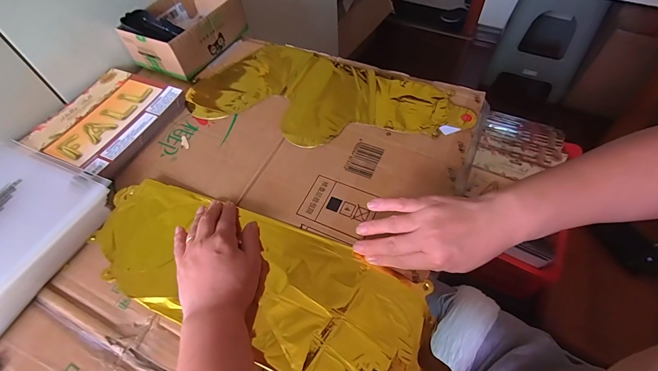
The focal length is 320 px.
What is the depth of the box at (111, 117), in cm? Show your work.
Endpoints: (20, 142), (183, 92)
Physical size ≈ 26.6 cm
Size in the image = √((183 − 20)² + (142 − 92)²) = 170 px
Depth = focal length × physical size / size in the image = 320 × 26.6 / 170 = 50.1 cm
